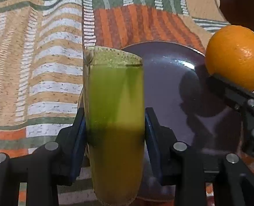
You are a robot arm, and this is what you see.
Question: what's the real distance the dark purple plate at (x=174, y=83) to the orange at (x=237, y=58)
No need to be exact.
Answer: 10 cm

Question: Find the depth of the spot at pixel (x=236, y=61). No need to be exact.
Answer: 12 cm

Question: What's the z-distance of the striped patchwork blanket at (x=14, y=55) from the camera? No need to be exact.
Answer: 20 cm

Question: Give me the difference in range between the dark purple plate at (x=174, y=83) and the spot at pixel (x=217, y=67), the first being farther. No need to be exact.
Answer: 8 cm

Question: Is the spot at pixel (x=124, y=156) nearer the camera than the spot at pixel (x=210, y=149), or is it the reverse?
Answer: The spot at pixel (x=124, y=156)

